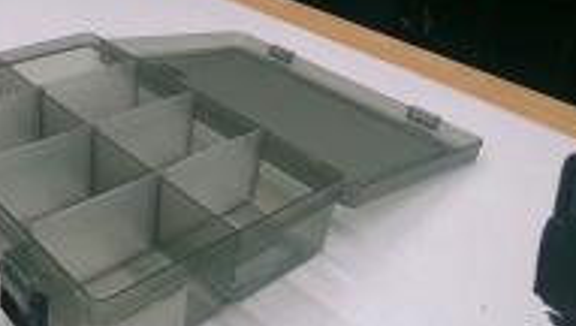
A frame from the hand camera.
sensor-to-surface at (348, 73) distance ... 49.0 centimetres
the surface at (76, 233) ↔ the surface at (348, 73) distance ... 28.9 centimetres
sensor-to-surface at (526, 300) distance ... 30.9 centimetres
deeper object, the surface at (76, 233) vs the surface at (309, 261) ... The surface at (309, 261)
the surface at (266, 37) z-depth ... 52.8 centimetres
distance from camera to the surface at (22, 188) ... 27.5 centimetres
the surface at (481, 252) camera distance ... 33.3 centimetres
